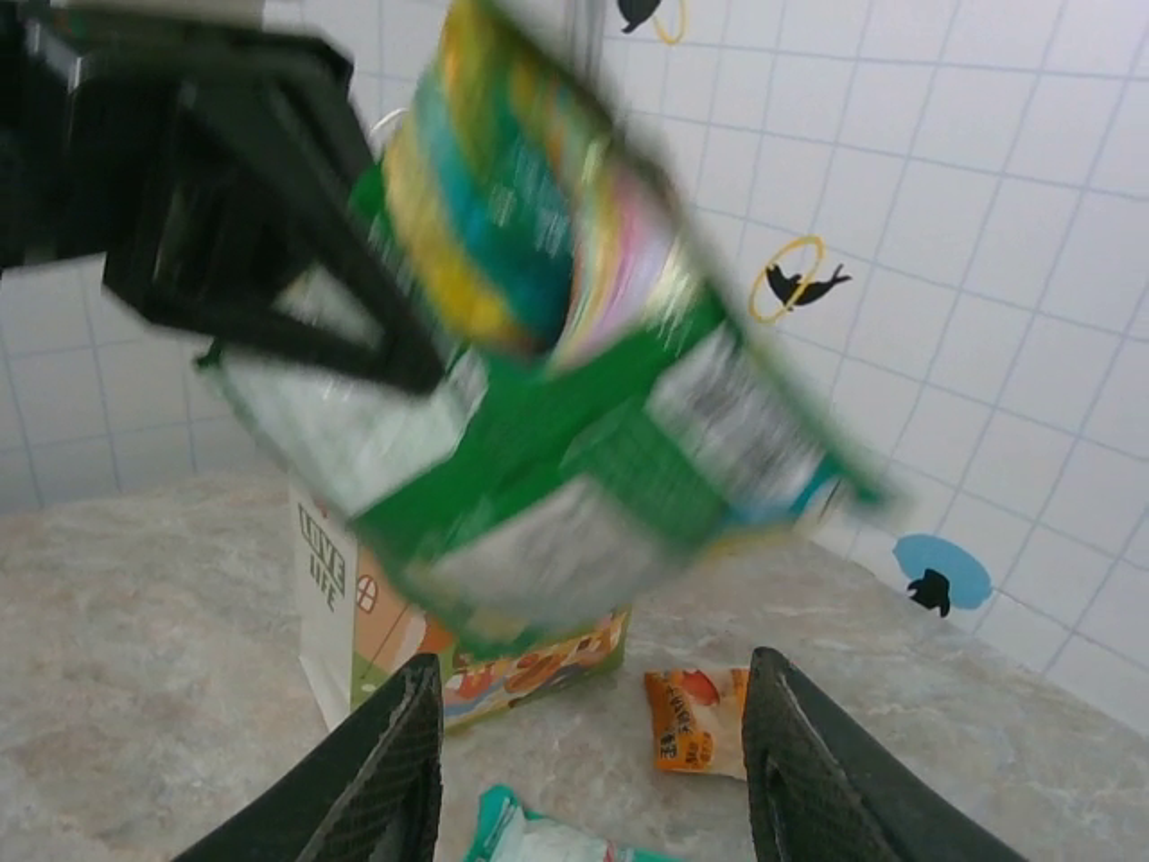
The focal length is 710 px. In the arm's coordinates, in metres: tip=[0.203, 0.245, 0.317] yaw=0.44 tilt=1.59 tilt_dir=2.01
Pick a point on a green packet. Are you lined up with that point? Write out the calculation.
Green packet: pixel (512, 834)
Spot straight below the gripper: below the image
Error right in the image ≈ -0.008 m
Error up in the image ≈ 0.173 m
Image right, in the arm's axes = (cos(yaw), sin(yaw)) = (cos(0.44), sin(0.44)) = (0.905, 0.426)
Image up, in the arm's axes = (-sin(yaw), cos(yaw)) = (-0.426, 0.905)
Move = error right × image right + error up × image up = -0.008 × (0.905, 0.426) + 0.173 × (-0.426, 0.905) = (-0.081, 0.153) m
Target = tip + move = (0.203, 0.245) + (-0.081, 0.153) = (0.122, 0.398) m
Length of the move = √((-0.081)² + 0.153²) = 0.173 m
Lined up (within 0.02 m)? 0.173 ≥ 0.02, so no
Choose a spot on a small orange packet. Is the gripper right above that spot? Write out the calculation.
Small orange packet: pixel (695, 704)
Spot straight below the gripper: below the image
Error right in the image ≈ 0.105 m
Error up in the image ≈ 0.280 m
Image right, in the arm's axes = (cos(yaw), sin(yaw)) = (cos(0.44), sin(0.44)) = (0.905, 0.426)
Image up, in the arm's axes = (-sin(yaw), cos(yaw)) = (-0.426, 0.905)
Move = error right × image right + error up × image up = 0.105 × (0.905, 0.426) + 0.280 × (-0.426, 0.905) = (-0.024, 0.298) m
Target = tip + move = (0.203, 0.245) + (-0.024, 0.298) = (0.179, 0.543) m
Length of the move = √((-0.024)² + 0.298²) = 0.299 m
Lined up (within 0.02 m)? 0.299 ≥ 0.02, so no
